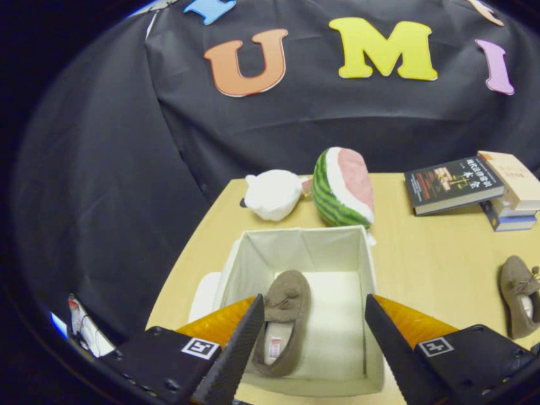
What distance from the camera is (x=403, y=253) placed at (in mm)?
362

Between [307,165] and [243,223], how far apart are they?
0.38 meters

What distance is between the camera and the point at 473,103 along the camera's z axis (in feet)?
1.24

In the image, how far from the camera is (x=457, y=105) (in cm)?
42.1

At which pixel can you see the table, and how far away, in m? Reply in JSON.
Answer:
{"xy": [443, 263], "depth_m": 0.297}

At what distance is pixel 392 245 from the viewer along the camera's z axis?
15.37 inches

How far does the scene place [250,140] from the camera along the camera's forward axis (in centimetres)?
80.6

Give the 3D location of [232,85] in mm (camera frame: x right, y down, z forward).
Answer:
(-179, -515, 675)

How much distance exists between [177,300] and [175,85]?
93.8 cm

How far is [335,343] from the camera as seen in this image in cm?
25.7

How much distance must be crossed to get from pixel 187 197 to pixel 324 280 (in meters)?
0.82

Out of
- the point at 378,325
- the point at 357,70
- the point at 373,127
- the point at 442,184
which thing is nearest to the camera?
the point at 378,325

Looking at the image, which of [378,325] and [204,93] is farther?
[204,93]

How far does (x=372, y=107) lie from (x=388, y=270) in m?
0.60

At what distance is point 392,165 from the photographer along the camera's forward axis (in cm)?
68.3

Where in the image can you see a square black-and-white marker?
(200, 348)

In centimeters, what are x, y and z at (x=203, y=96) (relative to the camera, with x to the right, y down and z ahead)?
(-31.4, -50.1, 72.8)

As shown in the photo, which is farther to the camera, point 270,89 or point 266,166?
point 266,166

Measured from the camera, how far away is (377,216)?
18.94 inches
